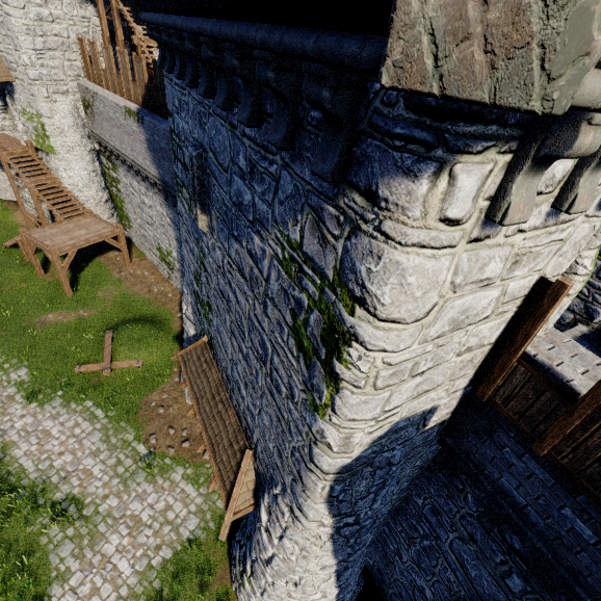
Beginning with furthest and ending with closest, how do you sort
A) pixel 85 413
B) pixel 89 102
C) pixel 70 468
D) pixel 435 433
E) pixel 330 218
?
pixel 89 102 > pixel 85 413 > pixel 70 468 > pixel 435 433 > pixel 330 218

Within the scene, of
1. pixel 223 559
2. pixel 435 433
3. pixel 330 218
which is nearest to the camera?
pixel 330 218

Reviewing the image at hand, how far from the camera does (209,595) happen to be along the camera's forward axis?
1063cm

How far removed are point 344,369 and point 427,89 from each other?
9.20 feet

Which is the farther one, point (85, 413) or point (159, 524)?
point (85, 413)

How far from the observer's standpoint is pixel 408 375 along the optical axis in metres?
3.97

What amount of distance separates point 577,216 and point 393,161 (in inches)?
102

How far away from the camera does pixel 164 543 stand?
37.8ft

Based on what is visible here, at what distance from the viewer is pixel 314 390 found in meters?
4.48

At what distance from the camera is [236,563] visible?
408 inches

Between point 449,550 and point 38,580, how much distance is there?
1208cm

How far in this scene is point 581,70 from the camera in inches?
54.8

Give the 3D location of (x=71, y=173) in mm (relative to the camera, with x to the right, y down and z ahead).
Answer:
(-14690, -8193, 21357)

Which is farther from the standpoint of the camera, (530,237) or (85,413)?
(85,413)

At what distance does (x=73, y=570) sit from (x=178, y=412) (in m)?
5.93

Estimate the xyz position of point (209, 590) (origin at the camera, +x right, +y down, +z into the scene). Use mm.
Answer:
(-2867, 9122, 10723)

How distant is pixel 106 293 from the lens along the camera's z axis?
67.9 feet

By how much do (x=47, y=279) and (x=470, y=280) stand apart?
24947mm

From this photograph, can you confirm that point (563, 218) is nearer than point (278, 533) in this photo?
Yes

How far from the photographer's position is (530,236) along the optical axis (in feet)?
10.9

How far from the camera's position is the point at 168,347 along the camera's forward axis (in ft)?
59.2

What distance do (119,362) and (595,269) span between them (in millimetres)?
18367

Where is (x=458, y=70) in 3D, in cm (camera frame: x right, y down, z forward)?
(74, -108, 153)
